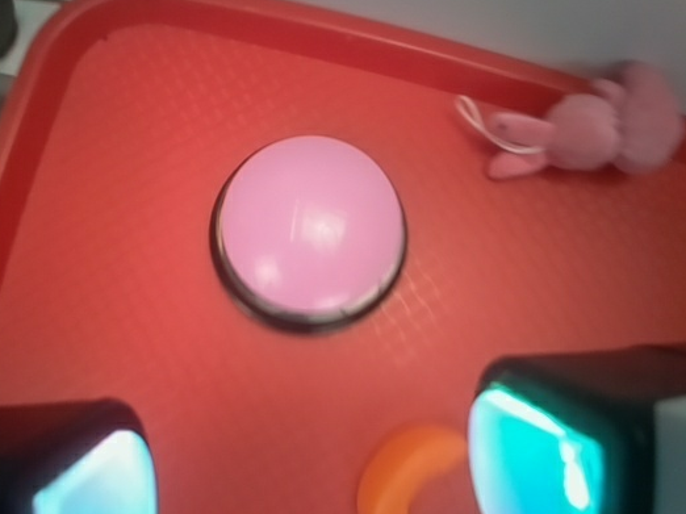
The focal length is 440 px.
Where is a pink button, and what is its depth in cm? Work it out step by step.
Location: (308, 228)
Opposite edges: (261, 150), (359, 313)
Span in the image = sqrt((359 - 261)**2 + (313 - 150)**2) = 190 px
Physical span ~ 7.6 cm
Distance from the camera = focal length * physical span / span in the image = 440 * 7.6 / 190 = 17.6 cm
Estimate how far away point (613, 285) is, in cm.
20.6
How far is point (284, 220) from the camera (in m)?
0.168
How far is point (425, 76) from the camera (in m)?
0.214
